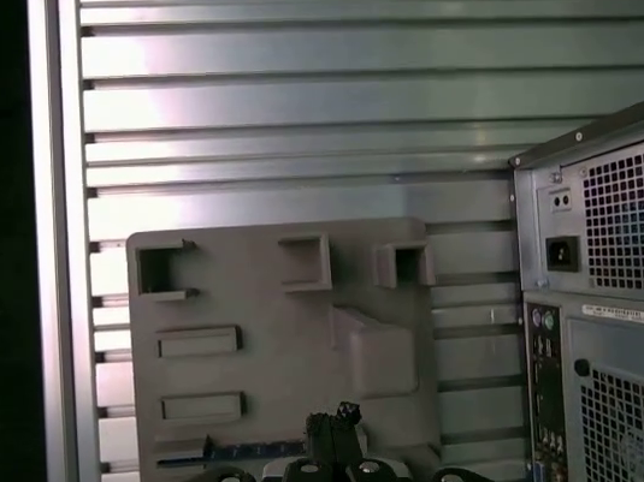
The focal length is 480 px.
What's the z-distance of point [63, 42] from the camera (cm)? around 34 cm
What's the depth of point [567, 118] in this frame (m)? around 0.38 m
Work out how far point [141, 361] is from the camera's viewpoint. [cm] around 33 cm
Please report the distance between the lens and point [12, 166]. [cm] around 109 cm
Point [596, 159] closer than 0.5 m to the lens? yes
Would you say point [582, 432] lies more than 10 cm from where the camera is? yes
